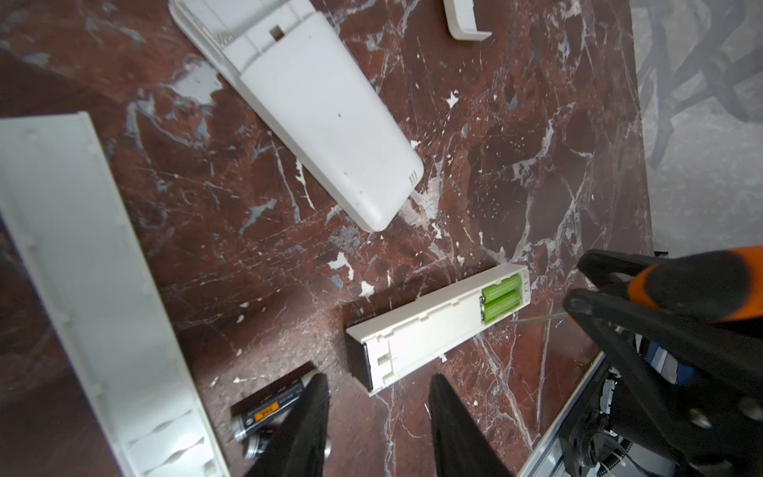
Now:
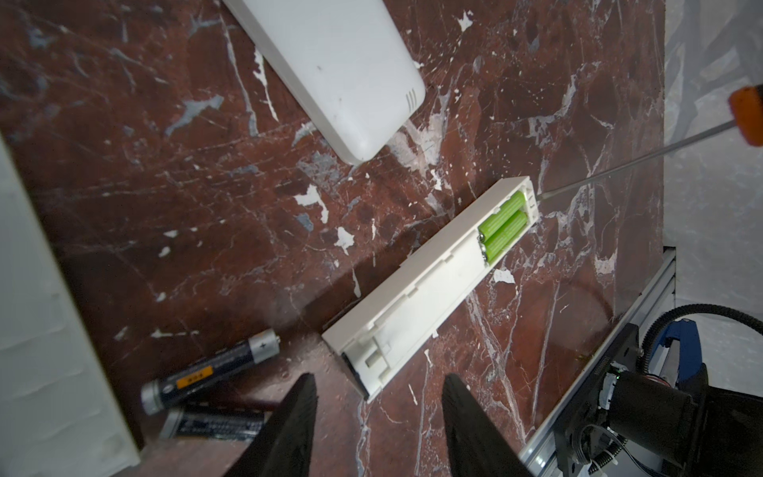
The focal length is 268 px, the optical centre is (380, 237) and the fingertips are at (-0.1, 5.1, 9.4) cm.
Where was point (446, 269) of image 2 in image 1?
[453, 311]
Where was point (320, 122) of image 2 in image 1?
[345, 206]
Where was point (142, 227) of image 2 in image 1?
[226, 303]
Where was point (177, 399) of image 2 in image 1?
[256, 429]
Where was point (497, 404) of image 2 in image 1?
[503, 415]
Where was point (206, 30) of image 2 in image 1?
[263, 154]
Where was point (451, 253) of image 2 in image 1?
[458, 300]
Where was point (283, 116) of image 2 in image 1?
[318, 204]
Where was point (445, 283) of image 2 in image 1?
[452, 321]
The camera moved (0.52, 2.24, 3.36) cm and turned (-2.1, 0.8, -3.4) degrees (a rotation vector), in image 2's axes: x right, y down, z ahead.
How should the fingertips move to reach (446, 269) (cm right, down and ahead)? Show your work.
Same point in image 1: (453, 311)
Lens distortion: small, but non-square pixels can throw off triangulation
Depth ≈ 13.1 cm
Right of the camera = (x − centre x) × depth / focal length = (446 − 380) × 13.1 / 268 = 3.2 cm
Down from the camera = (y − centre y) × depth / focal length = (269 − 237) × 13.1 / 268 = 1.6 cm
From the fingertips = (right, down, depth) − fingertips = (3.2, 1.6, 13.1) − (-0.1, 5.1, 9.4) = (3.3, -3.5, 3.7) cm
Between the fingers? no
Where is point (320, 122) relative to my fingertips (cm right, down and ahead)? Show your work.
Same point in image 1: (345, 206)
Lens distortion: small
Without the rotation = (345, 206) rotated by (2.1, -0.8, 3.4) degrees = (343, 194)
Disparity in y = 194 − 122 = 72 px
Pixels from centre = 194 − 237 = -43 px
Depth = (focal length × move down − pixels from centre × move ahead) / disparity = (268 × 2.24 − (-43) × 3.36) / 72 = (600.32 − (-144.48)) / 72 = 744.8 / 72 = 10.3 cm
Right of the camera ≈ -2.3 cm
Down from the camera ≈ -4.1 cm
From the fingertips = (right, down, depth) − fingertips = (-2.3, -4.1, 10.3) − (-0.1, 5.1, 9.4) = (-2.2, -9.2, 0.9) cm
Between the fingers? no
